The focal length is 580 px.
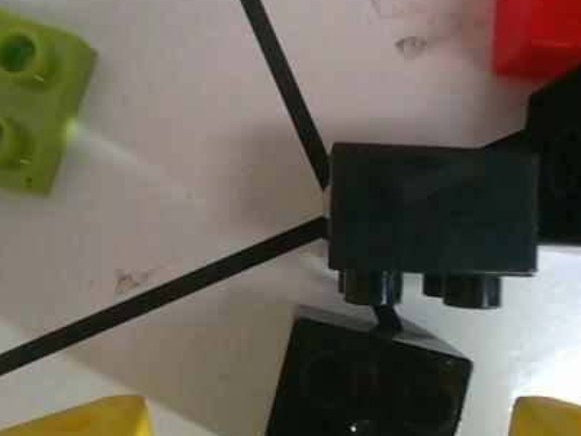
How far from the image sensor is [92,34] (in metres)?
0.118

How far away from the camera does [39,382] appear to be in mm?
116

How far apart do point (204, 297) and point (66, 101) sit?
0.046 m

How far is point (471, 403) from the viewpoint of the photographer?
0.372 ft

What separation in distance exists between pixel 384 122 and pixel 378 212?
0.038m

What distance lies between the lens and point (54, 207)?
0.117 meters

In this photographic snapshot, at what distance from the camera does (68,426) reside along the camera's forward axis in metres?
0.082

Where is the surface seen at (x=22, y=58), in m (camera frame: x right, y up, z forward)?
(-0.050, 0.030, 0.109)

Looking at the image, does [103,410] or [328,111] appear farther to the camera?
[328,111]

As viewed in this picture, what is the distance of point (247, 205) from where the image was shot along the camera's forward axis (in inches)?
4.57

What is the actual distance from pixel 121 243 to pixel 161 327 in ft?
0.061

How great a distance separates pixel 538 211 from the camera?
0.273 ft

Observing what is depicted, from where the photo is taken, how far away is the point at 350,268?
0.274 ft

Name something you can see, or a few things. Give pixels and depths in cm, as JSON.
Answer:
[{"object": "studs-up black brick", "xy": [359, 422], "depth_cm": 9.2}]

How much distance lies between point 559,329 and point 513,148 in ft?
0.124

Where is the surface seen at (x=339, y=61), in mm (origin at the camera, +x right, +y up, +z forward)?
(10, 32, 117)
